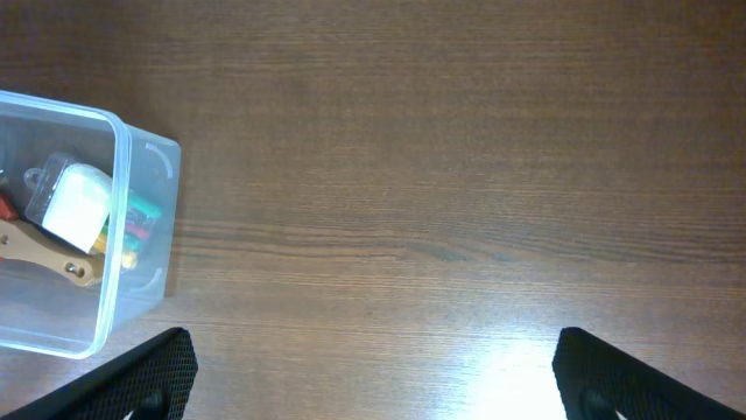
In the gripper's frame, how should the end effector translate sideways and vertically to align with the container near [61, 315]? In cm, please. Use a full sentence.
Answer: To center the container near [61, 315] on the tool axis, the gripper moves 31.6 cm to the left and 18.6 cm down.
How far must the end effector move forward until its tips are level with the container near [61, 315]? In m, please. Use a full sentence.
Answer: The container near [61, 315] lies ahead of the gripper tips, along the gripper axis, by 0.228 m.
